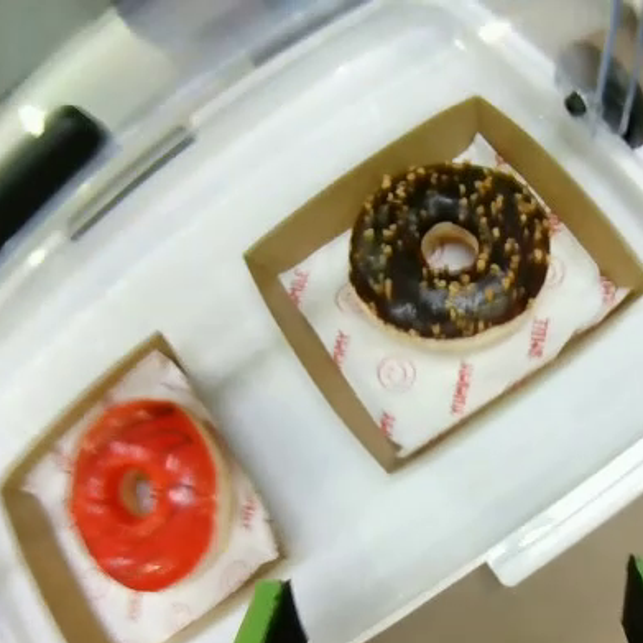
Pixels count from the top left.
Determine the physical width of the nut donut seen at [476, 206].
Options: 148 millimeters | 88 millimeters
88 millimeters
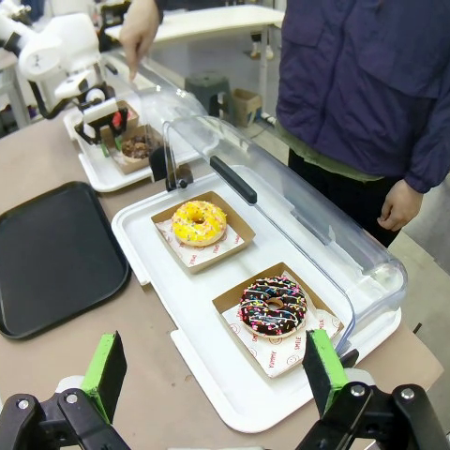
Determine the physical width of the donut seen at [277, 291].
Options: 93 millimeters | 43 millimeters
93 millimeters
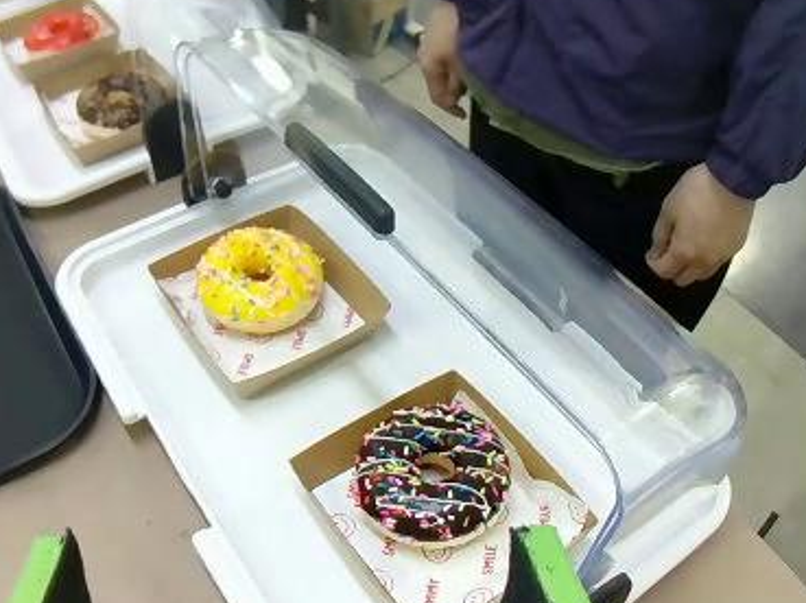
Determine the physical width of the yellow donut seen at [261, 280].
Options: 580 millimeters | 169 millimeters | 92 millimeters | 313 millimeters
92 millimeters
